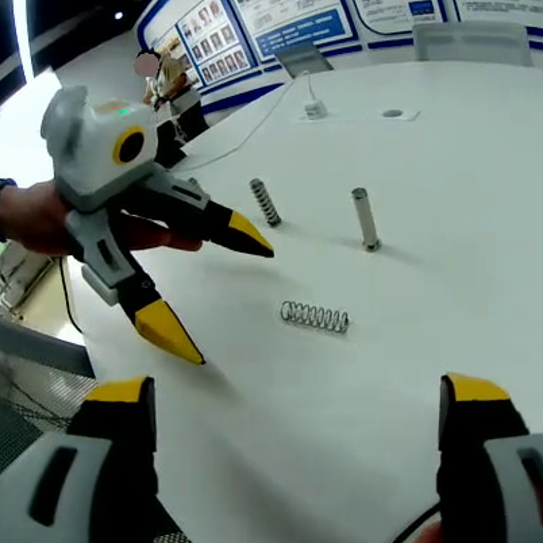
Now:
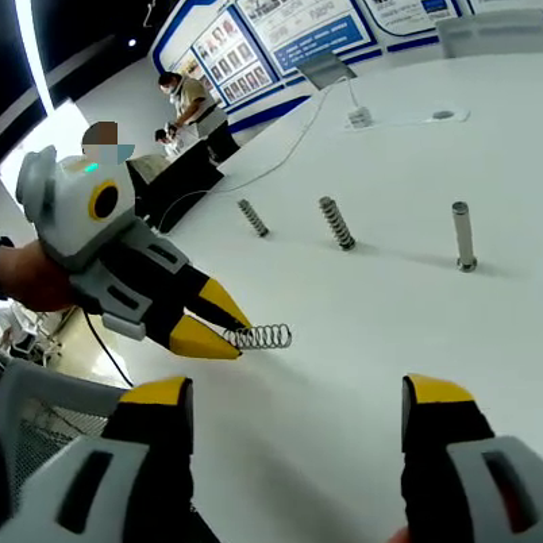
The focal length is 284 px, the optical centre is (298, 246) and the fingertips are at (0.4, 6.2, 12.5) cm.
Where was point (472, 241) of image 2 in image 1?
[374, 223]
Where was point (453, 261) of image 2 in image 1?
[359, 242]
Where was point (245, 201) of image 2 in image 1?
[193, 180]
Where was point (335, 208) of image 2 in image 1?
[263, 189]
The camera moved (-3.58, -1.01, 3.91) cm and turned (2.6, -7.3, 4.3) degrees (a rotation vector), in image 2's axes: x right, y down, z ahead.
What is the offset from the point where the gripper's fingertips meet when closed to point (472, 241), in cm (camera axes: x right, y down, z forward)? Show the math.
Same point in image 1: (374, 223)
Lens distortion: too large to triangulate
Depth by eye: about 17.6 cm
Right of the camera: about 12.3 cm
Down from the camera: about -0.4 cm
Offset = (right, down, depth) - fingertips = (12.3, -0.4, 17.6) - (0.4, 6.2, 12.5) = (11.9, -6.6, 5.1) cm
Between the fingers? no
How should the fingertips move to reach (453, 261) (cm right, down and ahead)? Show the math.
Same point in image 1: (359, 242)
Lens distortion: too large to triangulate
Depth by eye: about 20.4 cm
Right of the camera: about 12.4 cm
Down from the camera: about 1.2 cm
Offset = (right, down, depth) - fingertips = (12.4, 1.2, 20.4) - (0.4, 6.2, 12.5) = (12.0, -5.0, 7.9) cm
Between the fingers? no
